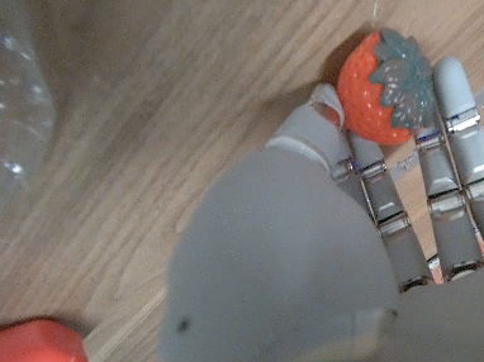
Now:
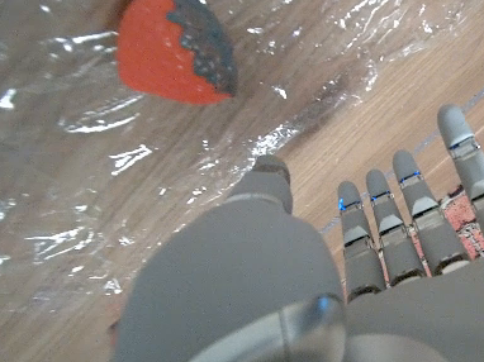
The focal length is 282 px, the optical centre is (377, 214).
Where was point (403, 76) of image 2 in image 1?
out of view
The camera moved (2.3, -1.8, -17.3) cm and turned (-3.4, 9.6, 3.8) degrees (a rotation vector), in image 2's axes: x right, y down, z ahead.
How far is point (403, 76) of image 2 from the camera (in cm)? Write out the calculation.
In image 1: out of view, so can't triangulate
Estimated depth: about 27.5 cm
